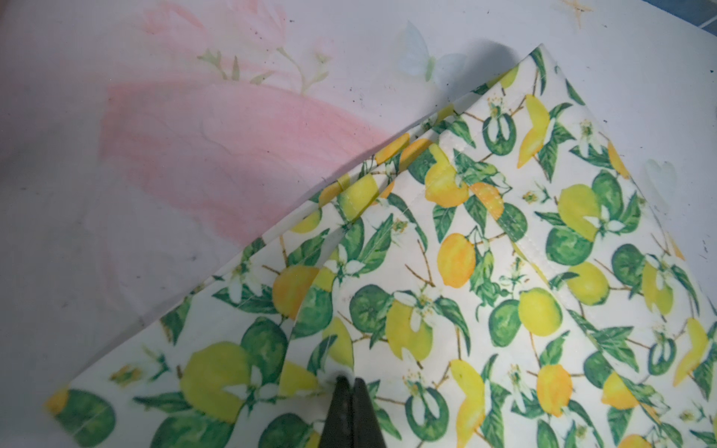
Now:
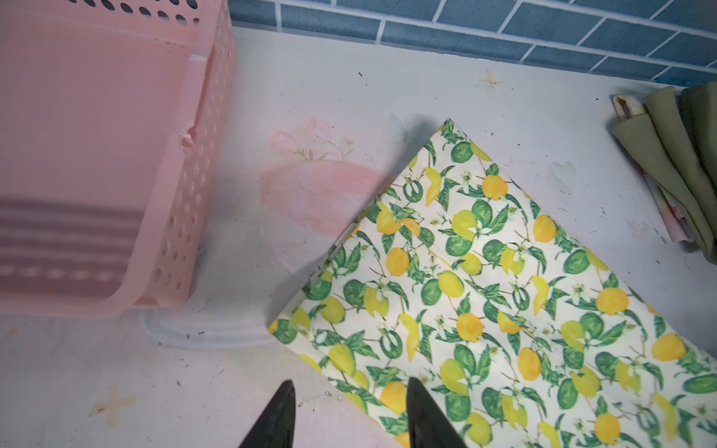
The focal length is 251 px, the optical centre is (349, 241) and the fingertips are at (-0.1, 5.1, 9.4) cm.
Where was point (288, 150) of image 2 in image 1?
[184, 49]
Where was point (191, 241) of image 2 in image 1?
out of view
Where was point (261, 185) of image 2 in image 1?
[107, 117]
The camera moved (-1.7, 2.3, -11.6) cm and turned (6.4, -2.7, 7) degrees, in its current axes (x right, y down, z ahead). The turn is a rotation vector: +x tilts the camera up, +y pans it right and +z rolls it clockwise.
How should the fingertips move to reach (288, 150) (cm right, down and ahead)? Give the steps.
In image 1: (184, 49)
Lens distortion: small
With the camera's turn undone = (184, 49) rotated by (-6.4, 2.7, -7) degrees = (193, 113)
Shift in x = 193 - 288 = -95 px
Pixels from centre = 193 - 349 = -156 px
Depth = (focal length * move right - pixels from centre * move ahead) / shift = (251 * (-1.7) - (-156) * (-11.6)) / (-95) = (-426.7 - 1809.6) / (-95) = -2236.3 / (-95) = 23.5 cm
Right of the camera ~ -5.8 cm
Down from the camera ~ -8.0 cm
From the fingertips = (right, down, depth) - fingertips = (-5.8, -8.0, 23.5) - (-0.1, 5.1, 9.4) = (-5.7, -13.1, 14.1) cm
Between the fingers? no
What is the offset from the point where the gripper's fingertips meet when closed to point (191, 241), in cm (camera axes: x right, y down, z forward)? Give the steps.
In image 1: out of view, so can't triangulate
Depth ~ 18.4 cm
Right of the camera = (x - centre x) * depth / focal length = (191 - 349) * 18.4 / 251 = -11.6 cm
Down from the camera = (y - centre y) * depth / focal length = (241 - 241) * 18.4 / 251 = 0.0 cm
From the fingertips = (right, down, depth) - fingertips = (-11.6, 0.0, 18.4) - (-0.1, 5.1, 9.4) = (-11.5, -5.1, 9.0) cm
Between the fingers? no
